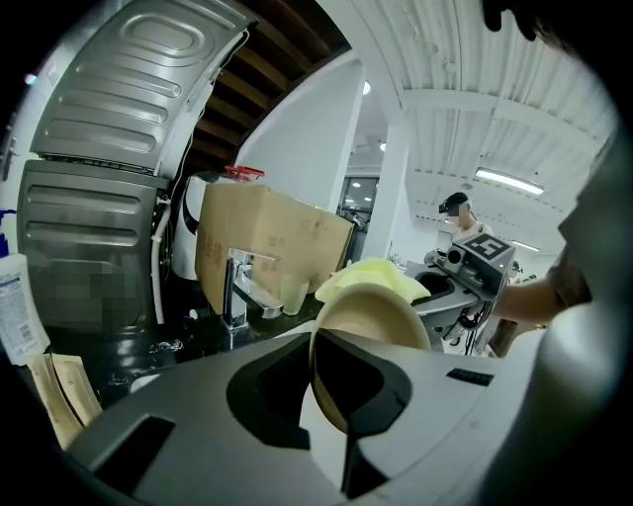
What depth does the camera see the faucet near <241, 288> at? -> 0.242 m.
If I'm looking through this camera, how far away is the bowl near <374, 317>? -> 0.141 m.
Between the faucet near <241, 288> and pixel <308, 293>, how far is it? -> 0.393 m.
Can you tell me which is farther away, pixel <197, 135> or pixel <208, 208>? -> Pixel <197, 135>.
